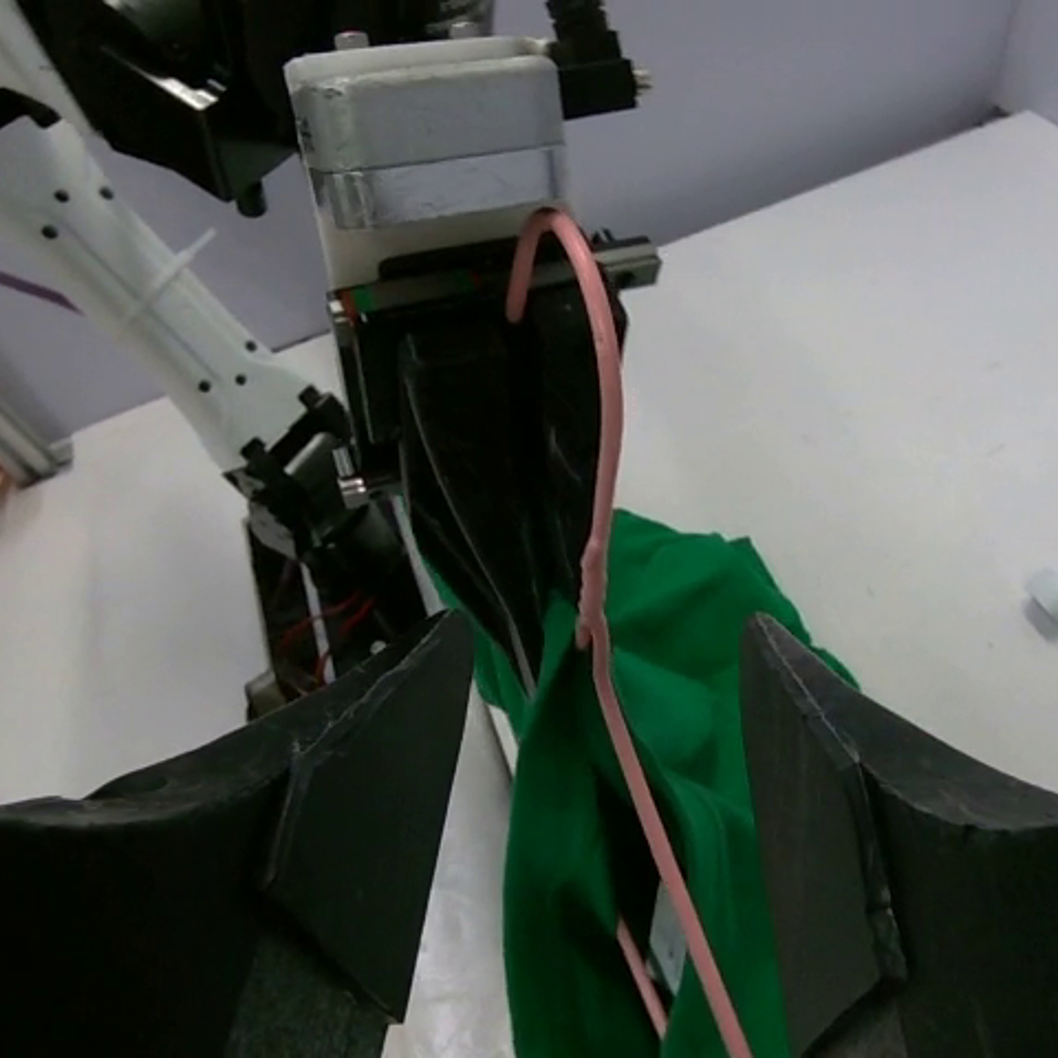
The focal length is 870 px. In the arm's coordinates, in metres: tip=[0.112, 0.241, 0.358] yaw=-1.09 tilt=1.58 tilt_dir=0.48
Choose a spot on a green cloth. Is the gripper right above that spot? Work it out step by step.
Green cloth: at (574, 792)
Spot straight below the gripper: (749, 1027)
Gap right in the picture ~ -0.024 m
Gap up in the picture ~ 0.009 m
Picture right, in the arm's axes = (cos(yaw), sin(yaw)) = (cos(-1.09), sin(-1.09)) = (0.462, -0.887)
Picture up, in the arm's axes = (-sin(yaw), cos(yaw)) = (0.887, 0.462)
Move = gap right * picture right + gap up * picture up = -0.024 * (0.462, -0.887) + 0.009 * (0.887, 0.462) = (-0.003, 0.025) m
Goal = tip + move = (0.112, 0.241) + (-0.003, 0.025) = (0.109, 0.266) m
Distance to move = sqrt((-0.003)**2 + 0.025**2) = 0.025 m
Lined up (within 0.02 m)? 0.025 >= 0.02, so no
